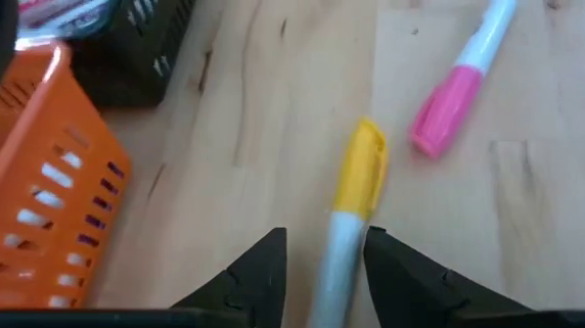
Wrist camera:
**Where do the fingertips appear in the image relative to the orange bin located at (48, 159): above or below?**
below

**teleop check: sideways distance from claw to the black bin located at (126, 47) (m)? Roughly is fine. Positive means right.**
-0.07

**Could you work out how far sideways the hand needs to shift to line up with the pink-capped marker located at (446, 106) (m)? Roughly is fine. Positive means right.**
0.04

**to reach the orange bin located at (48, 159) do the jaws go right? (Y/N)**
N

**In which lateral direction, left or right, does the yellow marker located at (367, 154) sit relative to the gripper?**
right

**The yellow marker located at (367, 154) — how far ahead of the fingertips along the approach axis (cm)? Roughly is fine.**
2

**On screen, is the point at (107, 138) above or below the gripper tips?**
above

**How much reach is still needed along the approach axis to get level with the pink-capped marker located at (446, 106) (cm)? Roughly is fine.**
3

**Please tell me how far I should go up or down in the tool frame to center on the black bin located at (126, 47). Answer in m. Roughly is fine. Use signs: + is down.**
-0.06

